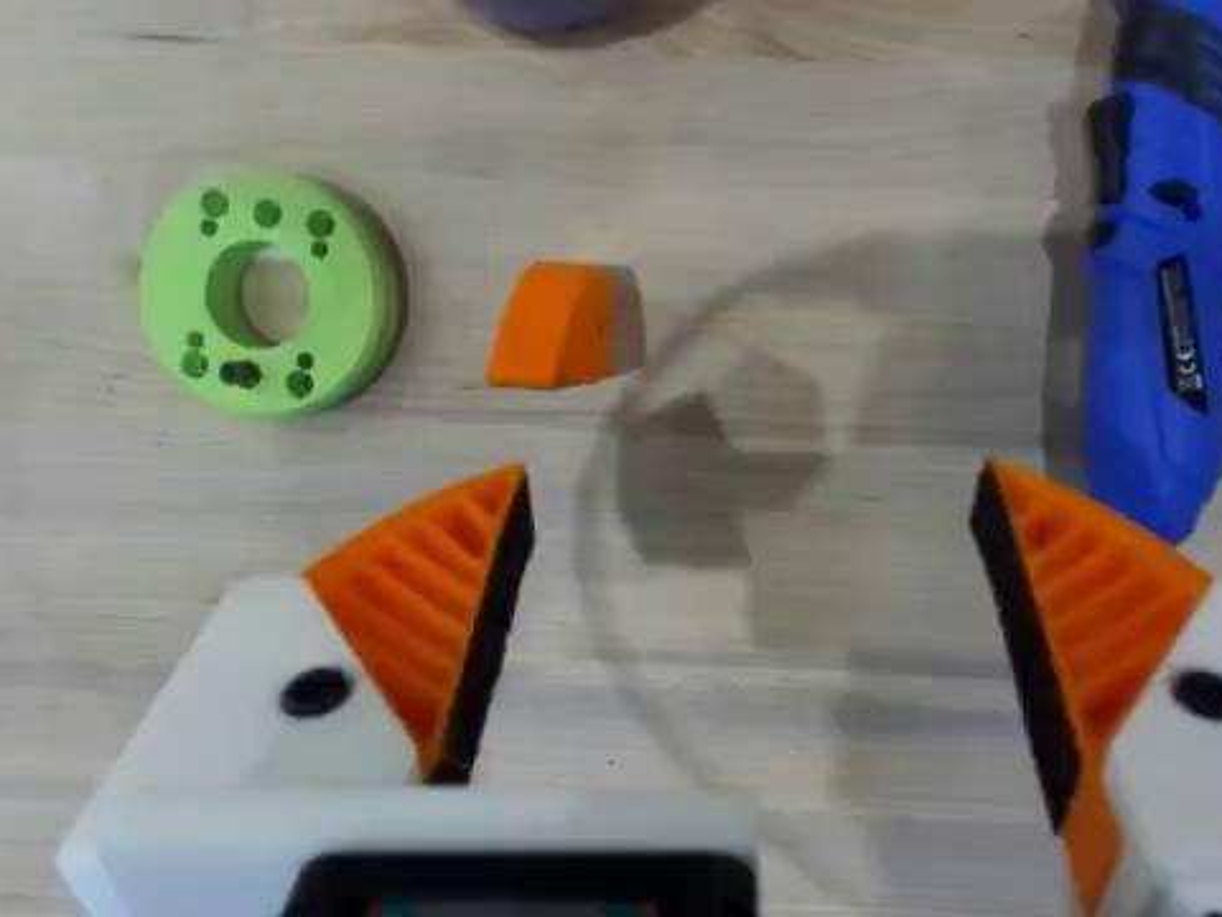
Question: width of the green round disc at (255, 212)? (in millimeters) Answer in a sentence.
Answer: From the image, the width of the green round disc at (255, 212) is estimated at 91 millimeters.

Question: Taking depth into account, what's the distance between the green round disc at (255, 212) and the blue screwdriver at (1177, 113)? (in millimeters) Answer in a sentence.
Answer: The green round disc at (255, 212) and the blue screwdriver at (1177, 113) are 315 millimeters apart.

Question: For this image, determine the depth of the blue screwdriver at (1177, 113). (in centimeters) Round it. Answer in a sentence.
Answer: Along the camera's viewing axis, the blue screwdriver at (1177, 113) is 30 centimeters out.

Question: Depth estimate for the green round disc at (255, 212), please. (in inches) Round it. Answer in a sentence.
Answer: Measured from the camera, the green round disc at (255, 212) is 13 inches away.

